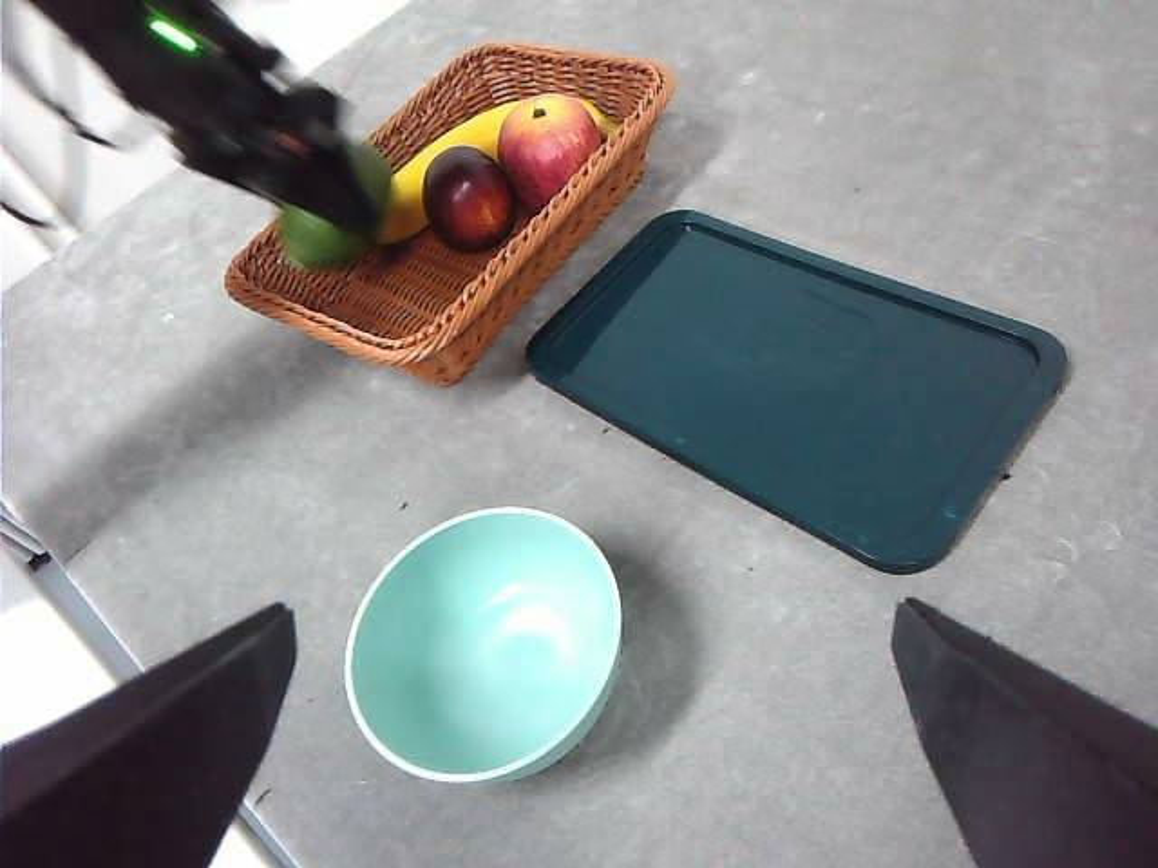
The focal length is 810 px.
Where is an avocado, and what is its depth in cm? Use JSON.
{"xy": [322, 237], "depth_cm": 52.3}
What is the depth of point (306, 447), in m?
0.507
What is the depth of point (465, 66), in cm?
63.0
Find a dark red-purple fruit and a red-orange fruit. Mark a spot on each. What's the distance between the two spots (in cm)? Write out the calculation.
Dark red-purple fruit: at (467, 198), depth ≈ 52.4 cm
Red-orange fruit: at (547, 147), depth ≈ 51.8 cm
Gap in the image plane ≈ 6.0 cm
Depth gap = 52.4 − 51.8 = 0.6 cm
Total distance = √(gap in the image plane² + depth gap²) = √(6.0² + 0.6²) = 6.0 cm
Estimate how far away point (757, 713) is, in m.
0.351
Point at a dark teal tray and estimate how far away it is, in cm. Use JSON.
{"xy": [797, 380], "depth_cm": 44.7}
